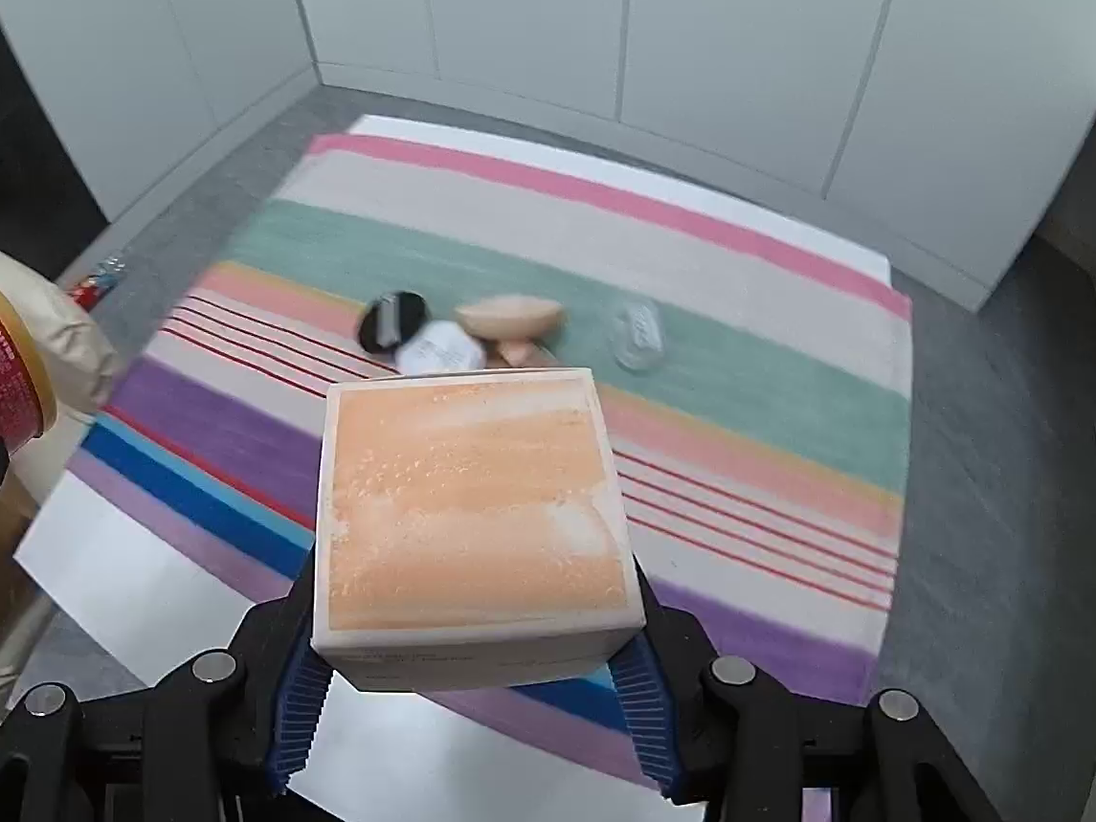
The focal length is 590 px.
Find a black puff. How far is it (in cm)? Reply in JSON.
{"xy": [391, 322], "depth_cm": 38.2}
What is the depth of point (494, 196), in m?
0.48
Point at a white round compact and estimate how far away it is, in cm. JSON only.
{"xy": [441, 348], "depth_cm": 37.7}
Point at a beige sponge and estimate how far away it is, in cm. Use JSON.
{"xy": [510, 318], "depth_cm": 36.1}
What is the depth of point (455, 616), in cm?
8.1
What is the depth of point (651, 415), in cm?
36.0
